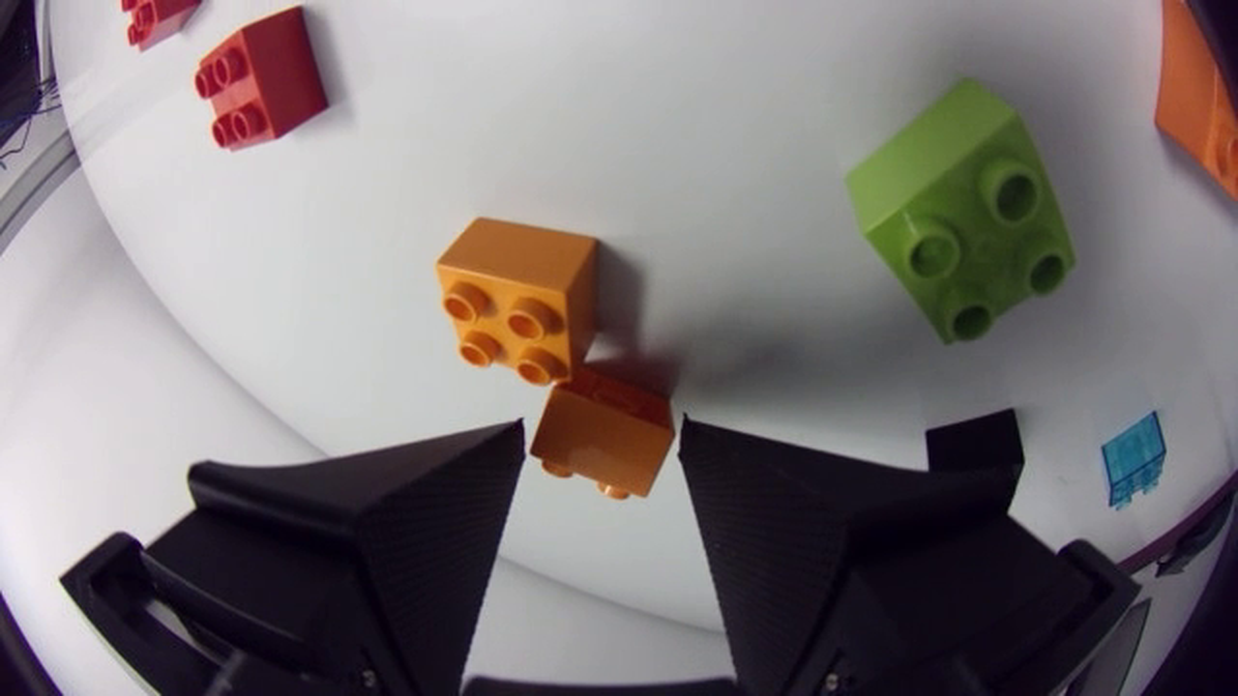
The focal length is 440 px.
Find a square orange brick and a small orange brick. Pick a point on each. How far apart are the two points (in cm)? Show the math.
Square orange brick: at (517, 296), depth ≈ 8.9 cm
Small orange brick: at (604, 443), depth ≈ 12.3 cm
Offset in the image plane ≈ 4.5 cm
Depth offset = 12.3 - 8.9 = 3.4 cm
Straight-line distance = sqrt(offset in the image plane^2 + depth offset^2) = sqrt(4.5^2 + 3.4^2) = 5.6 cm
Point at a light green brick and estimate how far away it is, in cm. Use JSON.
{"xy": [962, 209], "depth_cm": 4.4}
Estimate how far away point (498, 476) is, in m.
0.12
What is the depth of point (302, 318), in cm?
18.5
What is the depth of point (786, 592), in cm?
6.4
